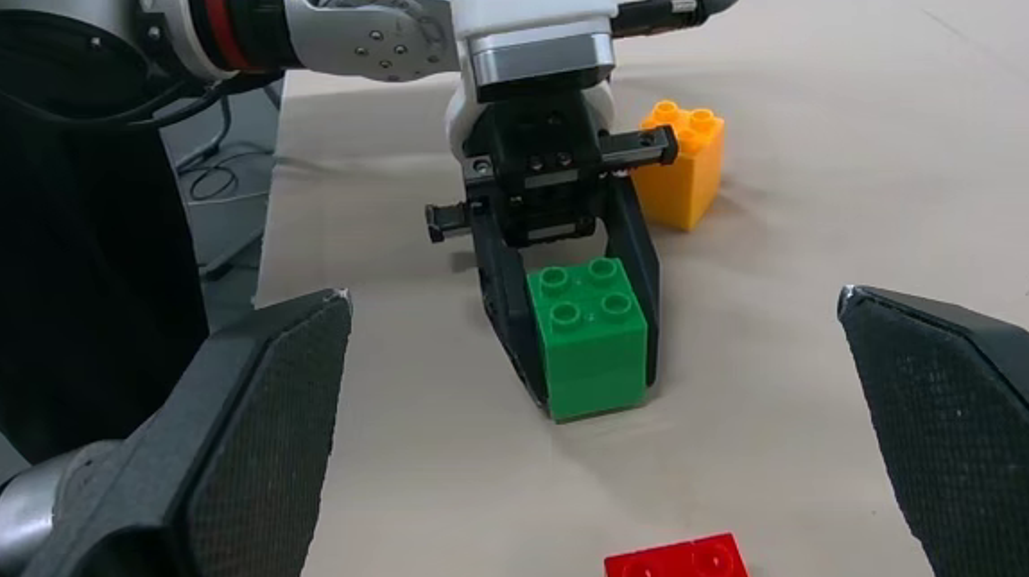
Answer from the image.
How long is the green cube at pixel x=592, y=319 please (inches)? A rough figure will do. 2
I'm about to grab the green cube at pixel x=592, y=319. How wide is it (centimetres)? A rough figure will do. 3
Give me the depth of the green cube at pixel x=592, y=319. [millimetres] 209
